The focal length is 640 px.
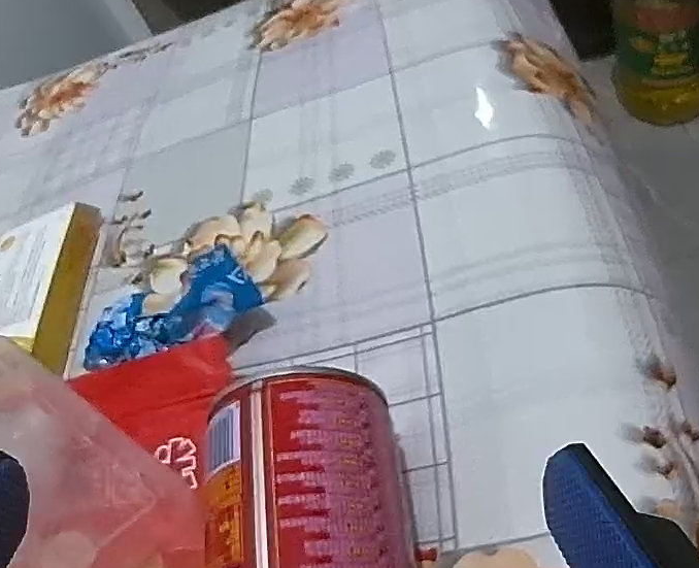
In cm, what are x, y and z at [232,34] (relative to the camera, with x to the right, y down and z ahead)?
(-10.0, -22.1, 52.3)

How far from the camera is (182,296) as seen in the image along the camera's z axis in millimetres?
277

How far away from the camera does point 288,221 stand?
13.21 inches

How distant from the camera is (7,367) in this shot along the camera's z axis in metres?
0.23

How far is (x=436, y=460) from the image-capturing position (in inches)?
8.80

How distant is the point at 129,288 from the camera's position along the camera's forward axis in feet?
1.15

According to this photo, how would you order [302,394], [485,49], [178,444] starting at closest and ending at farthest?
[302,394] < [178,444] < [485,49]

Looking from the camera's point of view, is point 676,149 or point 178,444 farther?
point 676,149

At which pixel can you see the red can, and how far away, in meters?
(305,525), 0.162 meters

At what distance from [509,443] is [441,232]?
0.11 meters

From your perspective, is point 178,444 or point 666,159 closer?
point 178,444

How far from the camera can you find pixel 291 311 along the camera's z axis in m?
0.29

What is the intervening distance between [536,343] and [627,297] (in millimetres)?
46

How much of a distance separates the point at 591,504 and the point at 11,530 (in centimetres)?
9.8

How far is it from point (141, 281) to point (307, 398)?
0.637 ft

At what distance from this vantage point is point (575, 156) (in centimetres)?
30.2

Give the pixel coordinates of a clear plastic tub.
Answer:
(47, 514)

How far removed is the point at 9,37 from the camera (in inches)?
29.62

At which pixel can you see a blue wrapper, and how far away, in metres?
[180,316], 0.273 metres

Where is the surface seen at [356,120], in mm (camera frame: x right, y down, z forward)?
(5, -98, 370)
